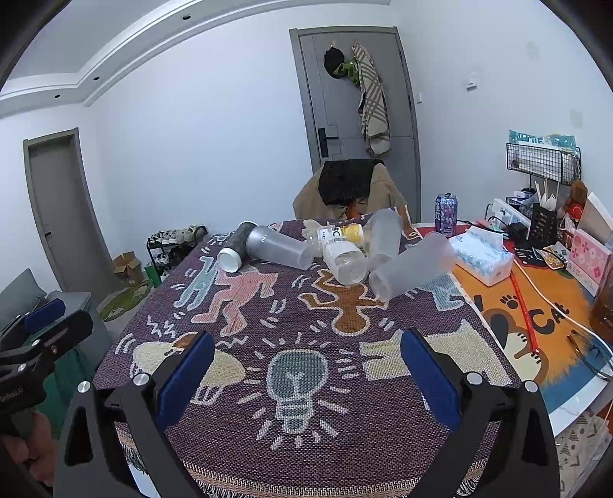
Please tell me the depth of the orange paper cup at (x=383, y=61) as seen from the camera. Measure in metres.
I can't tell, because I don't see any orange paper cup.

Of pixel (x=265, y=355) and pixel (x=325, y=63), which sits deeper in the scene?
Pixel (x=325, y=63)

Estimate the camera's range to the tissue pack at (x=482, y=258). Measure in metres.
0.364m

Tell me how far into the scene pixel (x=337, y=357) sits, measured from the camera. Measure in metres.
0.297m

